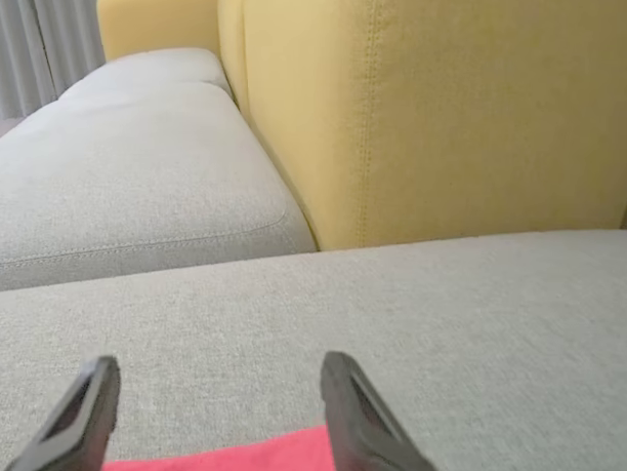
- Tell me the distance from the camera to point (216, 39).
- 265.5 centimetres
- i need the depth for point (501, 442)
- 21.7 centimetres
- Between point (216, 39) and point (440, 421), what's the distance?
- 269.8 centimetres
- Which object lies further away from the lens, point (603, 390) or point (54, 138)?
- point (54, 138)
- Which is at less depth: point (440, 421) or point (357, 269)?
- point (440, 421)
- Point (69, 234) is less than 40 centimetres from camera, true? Answer yes or no.
- no
- Measure point (603, 390) to point (501, 442), straight line.
- 6.6 centimetres
